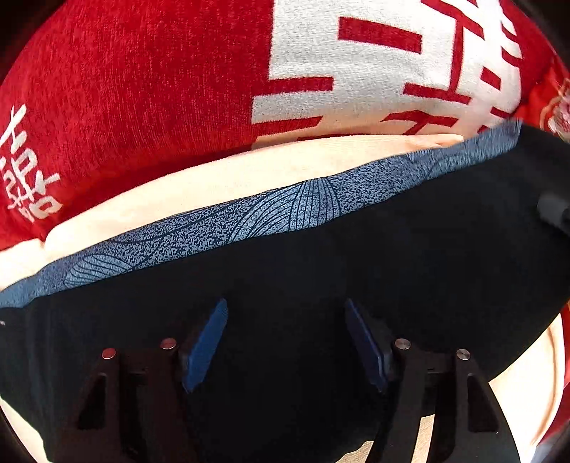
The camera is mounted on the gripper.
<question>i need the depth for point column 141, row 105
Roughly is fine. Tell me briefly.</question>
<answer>The camera is separated from point column 141, row 105 by 11 cm.</answer>
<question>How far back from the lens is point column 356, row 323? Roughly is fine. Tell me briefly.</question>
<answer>Point column 356, row 323 has a depth from the camera of 11 cm.</answer>
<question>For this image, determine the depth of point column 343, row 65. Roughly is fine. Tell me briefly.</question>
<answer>Point column 343, row 65 sits 12 cm from the camera.</answer>
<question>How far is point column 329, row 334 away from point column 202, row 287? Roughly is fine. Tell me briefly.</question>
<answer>From point column 329, row 334 to point column 202, row 287 it is 9 cm.</answer>
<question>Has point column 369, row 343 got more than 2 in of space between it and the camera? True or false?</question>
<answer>true</answer>
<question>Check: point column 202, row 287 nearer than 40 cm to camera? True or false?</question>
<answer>true</answer>
